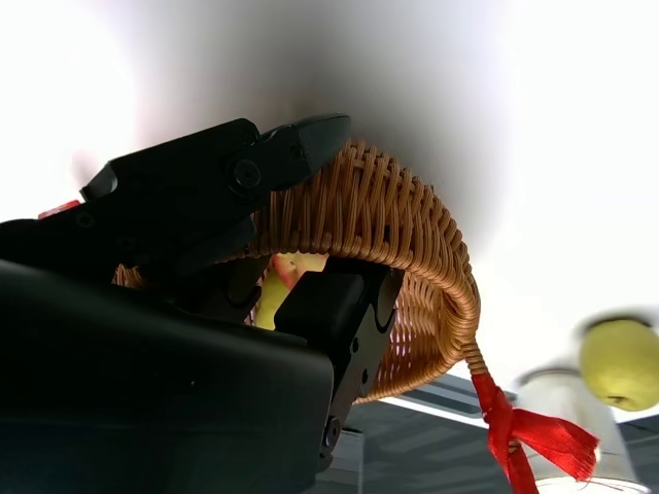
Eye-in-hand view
(1) Estimate the distance from the camera to the spot at (579,300).
Solution: About 350 millimeters
(2) Estimate the camera's range to the spot at (259,49).
Solution: About 186 millimeters
(3) If you measured straight from the spot at (203,437) to the spot at (461,404) with a ruler, what would you get?
Solution: About 501 millimeters
(4) Between the spot at (203,437) and the spot at (461,404), which is at greater depth?
Solution: The spot at (461,404)
(5) please estimate depth for the spot at (146,199)
Solution: About 72 millimeters
(6) How far back is the spot at (575,96) relative to the spot at (240,342), as seen by the camera?
Solution: About 129 millimeters
